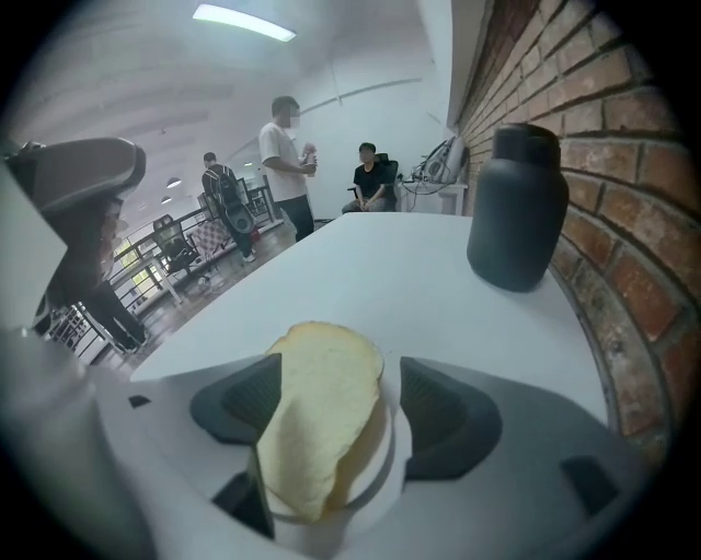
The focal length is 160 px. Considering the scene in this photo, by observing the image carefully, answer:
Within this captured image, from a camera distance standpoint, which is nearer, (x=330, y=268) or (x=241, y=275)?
(x=330, y=268)

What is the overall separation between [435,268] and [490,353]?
168 millimetres

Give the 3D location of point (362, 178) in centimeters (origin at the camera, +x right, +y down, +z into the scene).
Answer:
(20.8, -135.1, 203.2)

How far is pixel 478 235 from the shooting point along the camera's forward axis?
21.1cm

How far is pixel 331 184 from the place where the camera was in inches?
105.80

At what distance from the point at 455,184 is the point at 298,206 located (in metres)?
1.382

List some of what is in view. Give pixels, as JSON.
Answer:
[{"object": "plate", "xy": [387, 473]}, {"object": "bread", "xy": [323, 421]}, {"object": "bottle", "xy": [515, 208]}]

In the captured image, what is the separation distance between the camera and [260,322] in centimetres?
22.3

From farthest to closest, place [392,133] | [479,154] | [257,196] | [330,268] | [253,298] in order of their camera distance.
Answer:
[257,196], [392,133], [479,154], [330,268], [253,298]

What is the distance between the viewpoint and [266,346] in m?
0.187

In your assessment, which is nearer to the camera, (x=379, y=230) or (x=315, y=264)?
(x=315, y=264)

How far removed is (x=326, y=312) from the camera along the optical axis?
0.226 m

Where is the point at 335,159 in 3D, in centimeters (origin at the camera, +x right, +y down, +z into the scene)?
(-17.9, -197.5, 238.1)

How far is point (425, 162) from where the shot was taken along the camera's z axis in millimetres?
1188

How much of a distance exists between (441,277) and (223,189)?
2.508m

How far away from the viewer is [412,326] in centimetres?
18.4

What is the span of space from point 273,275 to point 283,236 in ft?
10.220

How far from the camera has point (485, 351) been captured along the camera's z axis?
0.136m
